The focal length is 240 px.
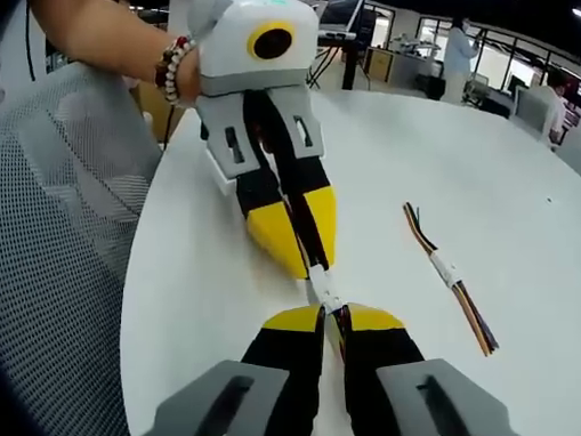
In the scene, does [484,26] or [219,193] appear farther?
[484,26]

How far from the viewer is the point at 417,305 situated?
145 mm

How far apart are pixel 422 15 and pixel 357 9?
21.723 ft

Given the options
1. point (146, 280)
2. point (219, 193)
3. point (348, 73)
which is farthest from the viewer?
point (348, 73)

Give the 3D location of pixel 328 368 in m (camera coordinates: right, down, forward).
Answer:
(0.018, 0.087, 0.119)

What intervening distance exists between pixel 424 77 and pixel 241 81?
5222 millimetres

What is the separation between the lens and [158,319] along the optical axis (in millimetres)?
135

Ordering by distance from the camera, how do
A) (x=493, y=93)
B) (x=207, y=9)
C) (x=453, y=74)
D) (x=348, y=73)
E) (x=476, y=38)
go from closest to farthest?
(x=207, y=9)
(x=348, y=73)
(x=453, y=74)
(x=493, y=93)
(x=476, y=38)

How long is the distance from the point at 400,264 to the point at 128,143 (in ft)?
1.065

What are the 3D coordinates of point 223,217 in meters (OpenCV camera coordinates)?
(-0.059, 0.000, 0.207)

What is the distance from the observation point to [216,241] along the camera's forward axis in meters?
0.187

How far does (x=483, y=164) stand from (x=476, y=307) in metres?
0.302

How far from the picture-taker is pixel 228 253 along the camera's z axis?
0.178 metres

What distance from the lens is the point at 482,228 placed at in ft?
0.647

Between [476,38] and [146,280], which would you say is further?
[476,38]

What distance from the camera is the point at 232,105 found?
14.5 cm

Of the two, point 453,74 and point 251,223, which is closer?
point 251,223

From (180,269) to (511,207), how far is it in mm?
388

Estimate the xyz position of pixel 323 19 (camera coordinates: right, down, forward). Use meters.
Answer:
(0.080, -0.645, 0.588)

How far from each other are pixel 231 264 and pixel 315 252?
65 millimetres

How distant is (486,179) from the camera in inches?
10.67

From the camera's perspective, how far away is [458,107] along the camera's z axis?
0.611 m

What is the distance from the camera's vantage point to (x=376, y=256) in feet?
0.584
